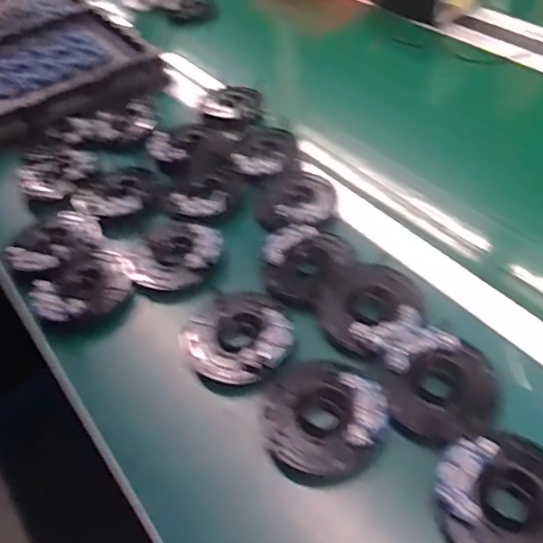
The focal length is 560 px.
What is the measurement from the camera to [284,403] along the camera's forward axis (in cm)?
48.8

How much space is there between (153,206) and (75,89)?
11.86 inches

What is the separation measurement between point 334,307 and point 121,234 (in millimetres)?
285

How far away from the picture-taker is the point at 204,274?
61.7cm

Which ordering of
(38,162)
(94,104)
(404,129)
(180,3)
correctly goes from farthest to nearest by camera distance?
(180,3), (404,129), (94,104), (38,162)

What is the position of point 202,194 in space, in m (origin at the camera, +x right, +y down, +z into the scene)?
(-0.085, -0.096, 0.699)

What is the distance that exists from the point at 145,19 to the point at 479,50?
671 mm

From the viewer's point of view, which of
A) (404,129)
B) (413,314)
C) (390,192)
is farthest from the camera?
(404,129)

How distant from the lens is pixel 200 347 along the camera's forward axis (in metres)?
0.54

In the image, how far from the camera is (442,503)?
0.42m

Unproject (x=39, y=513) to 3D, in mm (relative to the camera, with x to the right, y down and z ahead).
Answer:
(-440, 458, 1087)

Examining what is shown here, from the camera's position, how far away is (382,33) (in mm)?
1002

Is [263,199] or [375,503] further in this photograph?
[263,199]

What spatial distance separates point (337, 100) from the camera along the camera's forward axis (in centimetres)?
107.3

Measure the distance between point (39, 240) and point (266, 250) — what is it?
0.27 meters

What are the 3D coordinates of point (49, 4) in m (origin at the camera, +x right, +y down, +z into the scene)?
(-0.425, -0.510, 1.064)

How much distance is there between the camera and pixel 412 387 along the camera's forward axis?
18.94 inches

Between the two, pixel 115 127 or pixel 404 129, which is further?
pixel 404 129

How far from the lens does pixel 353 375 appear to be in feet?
1.62

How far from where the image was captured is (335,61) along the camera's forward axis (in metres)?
1.10

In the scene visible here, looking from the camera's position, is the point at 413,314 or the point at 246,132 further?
the point at 246,132

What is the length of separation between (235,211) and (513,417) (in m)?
0.39

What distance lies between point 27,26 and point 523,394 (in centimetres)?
102.4
